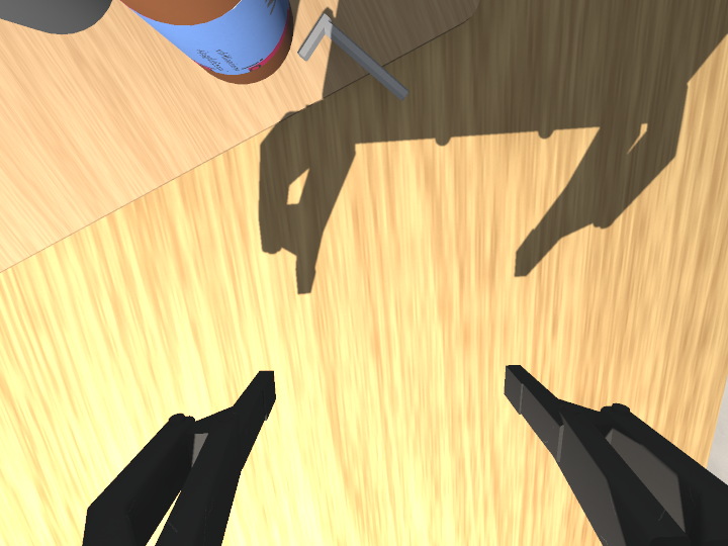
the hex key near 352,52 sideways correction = 15 mm to the left.
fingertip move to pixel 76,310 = 158 mm to the left, then 18 mm up, then 40 mm forward.
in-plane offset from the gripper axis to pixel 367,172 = 9 mm to the left, then 87 mm up.
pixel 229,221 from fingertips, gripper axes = 77 mm to the left, then 63 mm up, then 43 mm forward.
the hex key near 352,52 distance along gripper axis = 36 mm.
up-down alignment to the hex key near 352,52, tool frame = 136 mm up.
